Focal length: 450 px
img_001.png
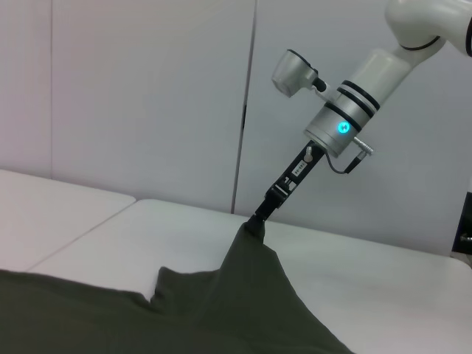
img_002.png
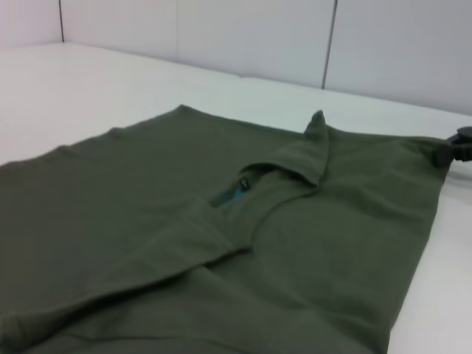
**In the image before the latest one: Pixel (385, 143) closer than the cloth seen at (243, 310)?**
no

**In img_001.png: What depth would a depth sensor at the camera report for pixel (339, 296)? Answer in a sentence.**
Along the camera's viewing axis, pixel (339, 296) is 59 centimetres out.

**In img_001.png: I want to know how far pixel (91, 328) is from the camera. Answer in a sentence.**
The z-distance from the camera to pixel (91, 328) is 47 centimetres.

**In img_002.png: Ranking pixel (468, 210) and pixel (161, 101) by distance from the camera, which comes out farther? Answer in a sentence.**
Seen from the camera, of pixel (468, 210) and pixel (161, 101) the further one is pixel (161, 101).

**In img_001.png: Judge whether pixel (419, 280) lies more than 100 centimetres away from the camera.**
no

